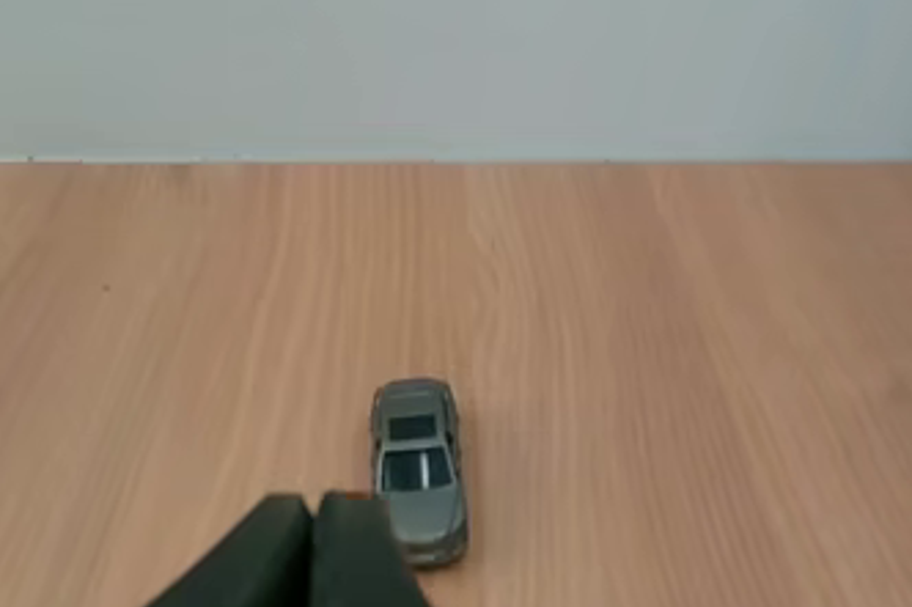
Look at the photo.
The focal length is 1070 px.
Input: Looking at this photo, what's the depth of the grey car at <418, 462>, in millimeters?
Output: 300 mm
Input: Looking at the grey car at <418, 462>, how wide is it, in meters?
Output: 0.025 m
